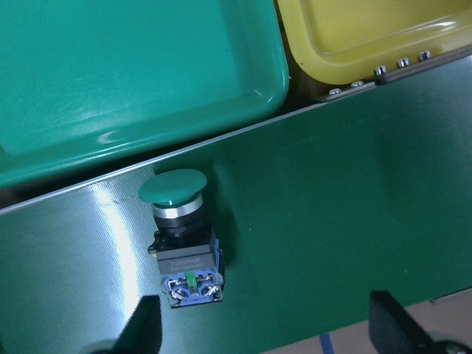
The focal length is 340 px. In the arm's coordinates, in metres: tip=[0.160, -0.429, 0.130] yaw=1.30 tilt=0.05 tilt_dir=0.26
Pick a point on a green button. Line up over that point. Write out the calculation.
Green button: pixel (172, 187)
Where the gripper would land: (253, 251)
Gap right in the image ≈ -0.045 m
Gap up in the image ≈ 0.049 m
Image right, in the arm's axes = (cos(yaw), sin(yaw)) = (cos(1.30), sin(1.30)) = (0.267, 0.964)
Image up, in the arm's axes = (-sin(yaw), cos(yaw)) = (-0.964, 0.267)
Move = gap right · image right + gap up · image up = -0.045 · (0.267, 0.964) + 0.049 · (-0.964, 0.267) = (-0.059, -0.030) m
Goal = tip + move = (0.160, -0.429) + (-0.059, -0.030) = (0.101, -0.459) m
Length of the move = √((-0.059)² + (-0.030)²) = 0.066 m
Lined up before moving (within 0.02 m)? 0.066 ≥ 0.02, so no
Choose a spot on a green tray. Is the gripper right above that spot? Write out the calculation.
Green tray: pixel (107, 80)
Where the gripper would land: (253, 251)
Gap right in the image ≈ -0.107 m
Gap up in the image ≈ 0.118 m
Image right, in the arm's axes = (cos(yaw), sin(yaw)) = (cos(1.30), sin(1.30)) = (0.267, 0.964)
Image up, in the arm's axes = (-sin(yaw), cos(yaw)) = (-0.964, 0.267)
Move = gap right · image right + gap up · image up = -0.107 · (0.267, 0.964) + 0.118 · (-0.964, 0.267) = (-0.142, -0.072) m
Goal = tip + move = (0.160, -0.429) + (-0.142, -0.072) = (0.018, -0.501) m
Length of the move = √((-0.142)² + (-0.072)²) = 0.159 m
Lined up (within 0.02 m)? 0.159 ≥ 0.02, so no
